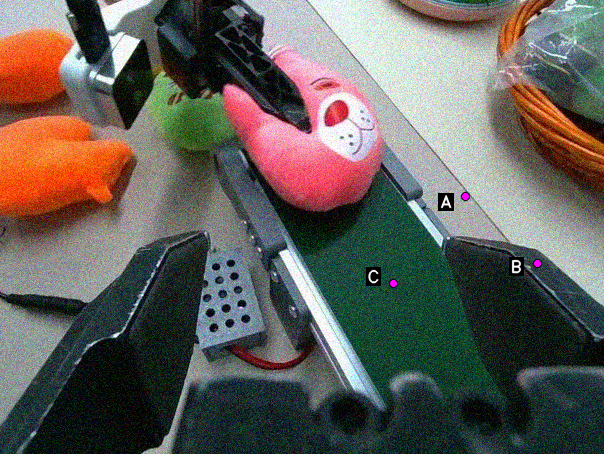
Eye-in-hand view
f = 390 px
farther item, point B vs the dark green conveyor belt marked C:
the dark green conveyor belt marked C
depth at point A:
32.0 cm
